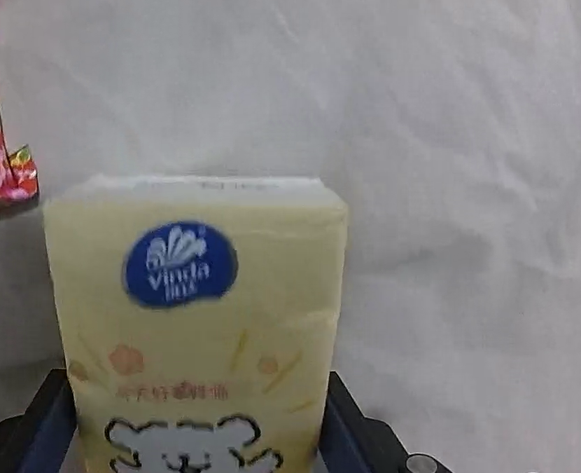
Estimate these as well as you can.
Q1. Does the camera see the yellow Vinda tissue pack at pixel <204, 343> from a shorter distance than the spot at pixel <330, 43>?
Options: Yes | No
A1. Yes

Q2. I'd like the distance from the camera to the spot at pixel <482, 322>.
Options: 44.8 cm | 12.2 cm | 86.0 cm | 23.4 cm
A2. 12.2 cm

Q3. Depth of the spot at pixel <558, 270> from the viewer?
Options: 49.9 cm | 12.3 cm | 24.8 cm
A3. 12.3 cm

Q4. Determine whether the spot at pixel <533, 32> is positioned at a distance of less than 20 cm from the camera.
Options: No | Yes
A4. Yes

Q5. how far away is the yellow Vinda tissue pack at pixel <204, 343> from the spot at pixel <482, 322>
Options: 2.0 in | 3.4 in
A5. 3.4 in

